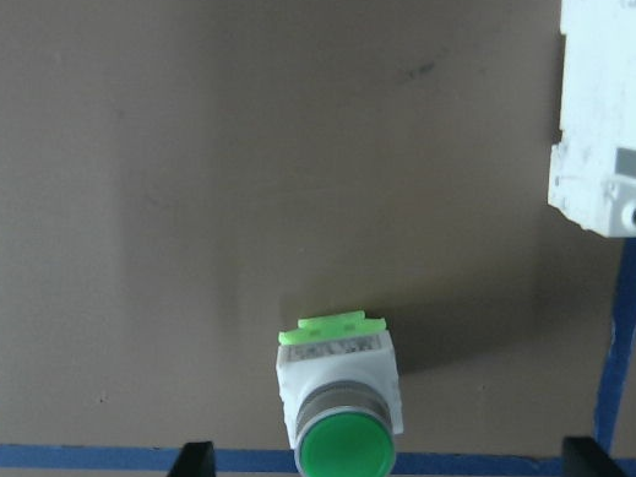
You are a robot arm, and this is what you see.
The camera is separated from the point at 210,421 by 0.217 metres.
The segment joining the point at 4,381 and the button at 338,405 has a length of 0.136 metres.
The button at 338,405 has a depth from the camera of 0.150 metres.
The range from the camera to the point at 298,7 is 0.182 metres.
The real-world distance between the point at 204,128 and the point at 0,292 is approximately 0.094 metres.
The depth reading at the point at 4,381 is 0.213 metres.
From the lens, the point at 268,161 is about 0.194 metres away.
